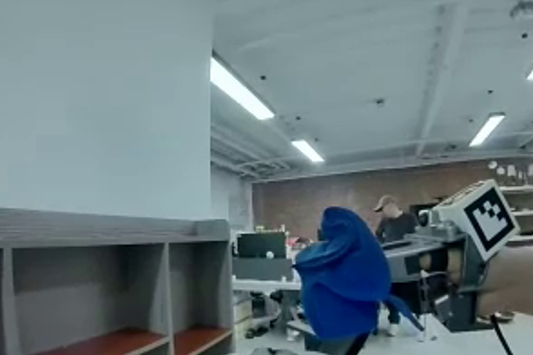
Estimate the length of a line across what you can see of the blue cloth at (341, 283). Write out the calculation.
Real size ≈ 9.3 cm
Edge pixels: (303, 302), (386, 261)
Size in pixels = √((386 - 303)² + (302 - 261)²) = 93 px
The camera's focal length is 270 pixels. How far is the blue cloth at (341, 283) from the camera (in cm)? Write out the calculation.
Depth = focal length × real size / size in pixels = 270 × 9.3 / 93 = 27.0 cm
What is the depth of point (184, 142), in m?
0.832
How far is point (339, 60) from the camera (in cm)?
233.6
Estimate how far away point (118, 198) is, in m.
0.603
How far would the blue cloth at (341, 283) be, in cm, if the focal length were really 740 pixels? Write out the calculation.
Depth = focal length × real size / size in pixels = 740 × 9.3 / 93 = 74.0 cm
